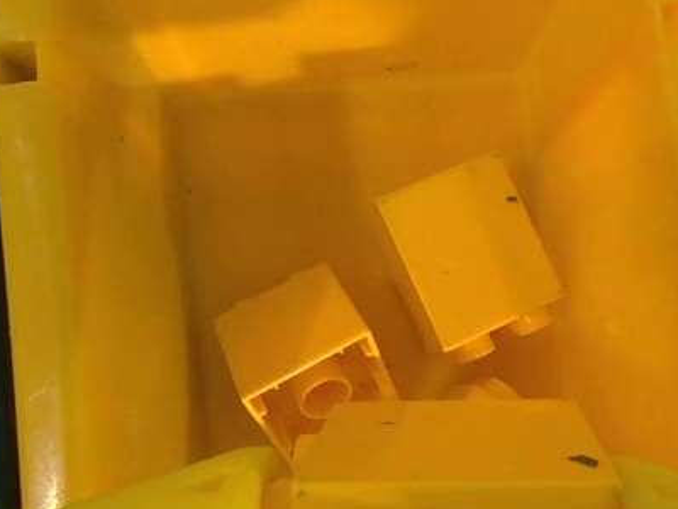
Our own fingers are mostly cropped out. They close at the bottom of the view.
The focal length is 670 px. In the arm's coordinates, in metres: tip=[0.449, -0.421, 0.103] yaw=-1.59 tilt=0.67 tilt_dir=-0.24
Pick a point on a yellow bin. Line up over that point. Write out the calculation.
Yellow bin: pixel (229, 60)
Going straight down, the gripper lands at: (440, 489)
Offset right in the image ~ -0.043 m
Offset up in the image ~ 0.091 m
Image right, in the arm's axes = (cos(yaw), sin(yaw)) = (cos(-1.59), sin(-1.59)) = (-0.019, -1.000)
Image up, in the arm's axes = (-sin(yaw), cos(yaw)) = (1.000, -0.019)
Move = offset right * image right + offset up * image up = -0.043 * (-0.019, -1.000) + 0.091 * (1.000, -0.019) = (0.092, 0.041) m
New position = tip + move = (0.449, -0.421) + (0.092, 0.041) = (0.541, -0.380) m
Length of the move = sqrt(0.092**2 + 0.041**2) = 0.101 m
Lined up before the move (within 0.02 m)? 0.101 >= 0.02, so no
